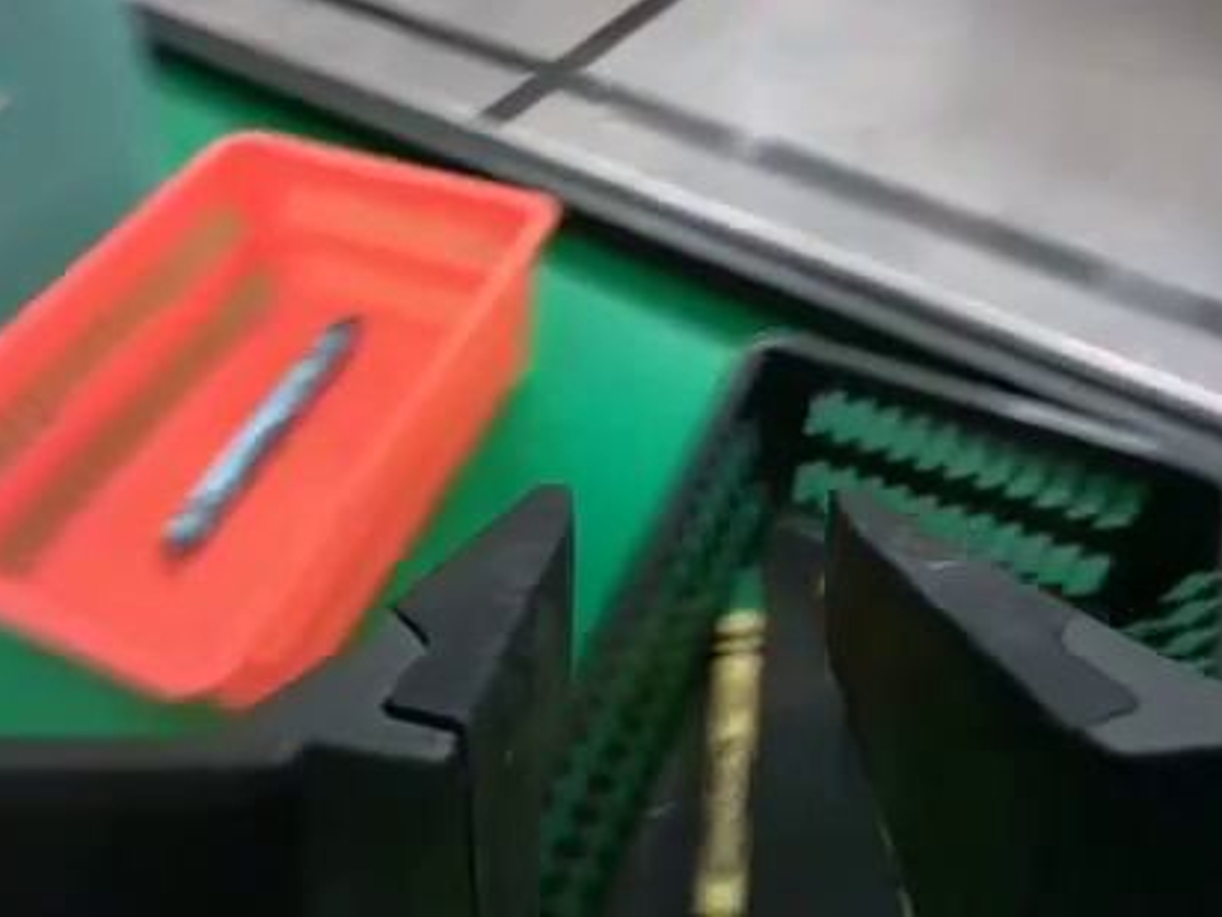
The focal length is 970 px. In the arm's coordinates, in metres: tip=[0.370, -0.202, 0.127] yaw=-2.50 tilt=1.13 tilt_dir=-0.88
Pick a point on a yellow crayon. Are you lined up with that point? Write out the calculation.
Yellow crayon: at (722, 737)
Where the gripper would land if it went straight down: (734, 885)
Error right in the picture ≈ -0.001 m
Error up in the picture ≈ 0.029 m
Picture right, in the arm's axes = (cos(yaw), sin(yaw)) = (cos(-2.50), sin(-2.50)) = (-0.801, -0.598)
Picture up, in the arm's axes = (-sin(yaw), cos(yaw)) = (0.598, -0.801)
Move = error right × picture right + error up × picture up = -0.001 × (-0.801, -0.598) + 0.029 × (0.598, -0.801) = (0.018, -0.023) m
Goal = tip + move = (0.370, -0.202) + (0.018, -0.023) = (0.388, -0.225) m
Length of the move = √(0.018² + (-0.023)²) = 0.029 m
Lined up (within 0.02 m)? 0.029 ≥ 0.02, so no
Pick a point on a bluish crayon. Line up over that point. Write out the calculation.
Bluish crayon: at (265, 431)
Where the gripper would land if it went straight down: (734, 885)
Error right in the picture ≈ -0.127 m
Error up in the picture ≈ 0.120 m
Picture right, in the arm's axes = (cos(yaw), sin(yaw)) = (cos(-2.50), sin(-2.50)) = (-0.801, -0.598)
Picture up, in the arm's axes = (-sin(yaw), cos(yaw)) = (0.598, -0.801)
Move = error right × picture right + error up × picture up = -0.127 × (-0.801, -0.598) + 0.120 × (0.598, -0.801) = (0.173, -0.020) m
Goal = tip + move = (0.370, -0.202) + (0.173, -0.020) = (0.543, -0.222) m
Length of the move = √(0.173² + (-0.020)²) = 0.174 m
Lined up before moving (within 0.02 m)? 0.174 ≥ 0.02, so no
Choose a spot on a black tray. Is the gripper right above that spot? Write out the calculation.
Black tray: at (989, 491)
Where the gripper would land if it went straight down: (734, 885)
Error right in the picture ≈ 0.066 m
Error up in the picture ≈ 0.077 m
Picture right, in the arm's axes = (cos(yaw), sin(yaw)) = (cos(-2.50), sin(-2.50)) = (-0.801, -0.598)
Picture up, in the arm's axes = (-sin(yaw), cos(yaw)) = (0.598, -0.801)
Move = error right × picture right + error up × picture up = 0.066 × (-0.801, -0.598) + 0.077 × (0.598, -0.801) = (-0.007, -0.101) m
Goal = tip + move = (0.370, -0.202) + (-0.007, -0.101) = (0.363, -0.303) m
Length of the move = √((-0.007)² + (-0.101)²) = 0.101 m
Lined up (within 0.02 m)? 0.101 ≥ 0.02, so no
